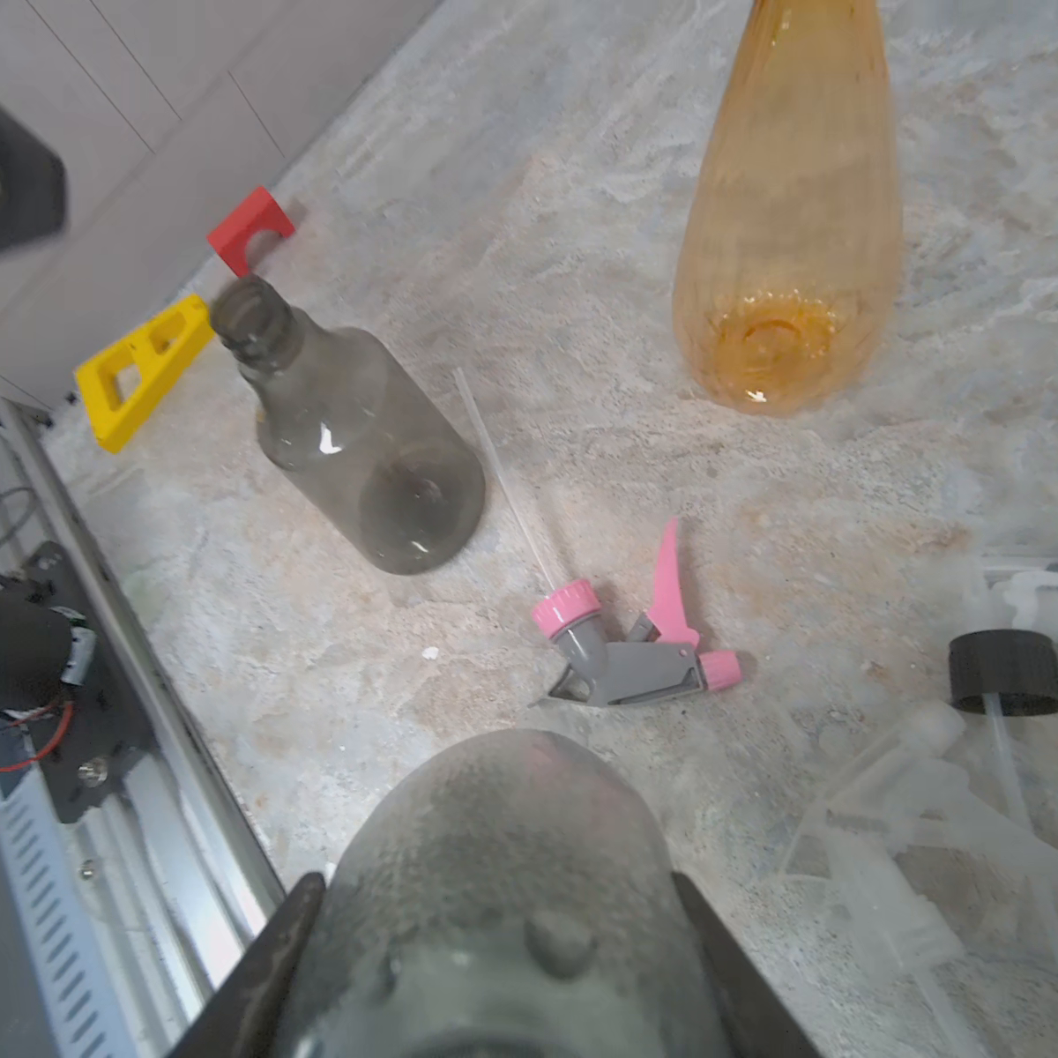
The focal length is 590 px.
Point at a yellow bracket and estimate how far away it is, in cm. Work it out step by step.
Position in the image: (160, 350)
Edges: (90, 420), (196, 295)
Span in the image = √((196 - 90)² + (420 - 295)²) = 164 px
True span ≈ 12.6 cm
Distance from the camera = focal length · true span / span in the image = 590 · 12.6 / 164 = 45.3 cm
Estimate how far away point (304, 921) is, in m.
0.082
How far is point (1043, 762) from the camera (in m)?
0.218
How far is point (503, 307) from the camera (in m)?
0.384
